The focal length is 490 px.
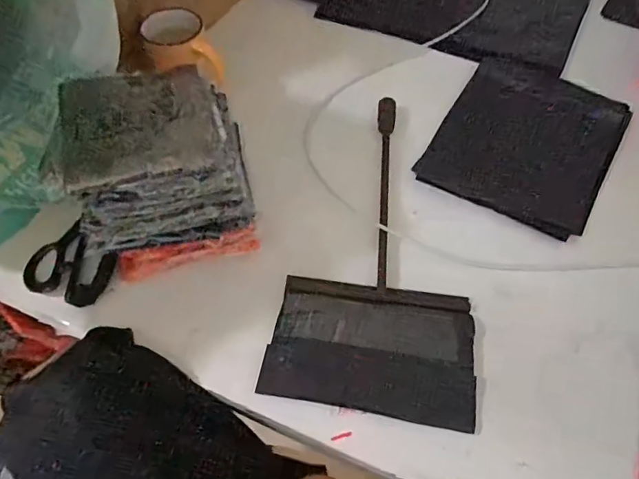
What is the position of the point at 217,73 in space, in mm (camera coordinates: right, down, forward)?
(-128, -208, 620)

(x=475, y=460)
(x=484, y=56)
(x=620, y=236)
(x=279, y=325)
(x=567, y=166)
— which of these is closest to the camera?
(x=475, y=460)

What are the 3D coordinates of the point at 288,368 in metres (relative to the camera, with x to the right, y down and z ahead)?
(-0.029, 0.121, 0.461)

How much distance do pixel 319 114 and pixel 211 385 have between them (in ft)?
1.20

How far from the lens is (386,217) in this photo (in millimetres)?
558

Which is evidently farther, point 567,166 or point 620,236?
point 567,166

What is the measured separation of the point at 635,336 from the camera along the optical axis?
0.49m

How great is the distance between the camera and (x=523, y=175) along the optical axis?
60.1 cm

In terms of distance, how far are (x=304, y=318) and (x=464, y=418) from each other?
17.3cm

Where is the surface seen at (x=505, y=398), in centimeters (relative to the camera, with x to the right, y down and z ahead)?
(17.3, 14.7, 45.8)

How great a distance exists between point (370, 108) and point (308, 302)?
0.30m

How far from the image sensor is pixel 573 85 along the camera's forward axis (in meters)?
0.67

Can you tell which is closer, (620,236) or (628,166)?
(620,236)

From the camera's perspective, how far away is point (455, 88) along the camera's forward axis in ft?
2.23

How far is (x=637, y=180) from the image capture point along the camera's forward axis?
594 mm

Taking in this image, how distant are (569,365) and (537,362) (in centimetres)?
3.0

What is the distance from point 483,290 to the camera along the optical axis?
522 mm

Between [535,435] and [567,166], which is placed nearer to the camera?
[535,435]

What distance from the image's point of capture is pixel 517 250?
0.55 m

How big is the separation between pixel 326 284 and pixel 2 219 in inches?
11.96

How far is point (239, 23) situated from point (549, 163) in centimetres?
49.9

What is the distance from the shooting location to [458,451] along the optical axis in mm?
433

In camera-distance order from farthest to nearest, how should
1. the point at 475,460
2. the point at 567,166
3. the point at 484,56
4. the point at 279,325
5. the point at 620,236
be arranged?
the point at 484,56
the point at 567,166
the point at 620,236
the point at 279,325
the point at 475,460
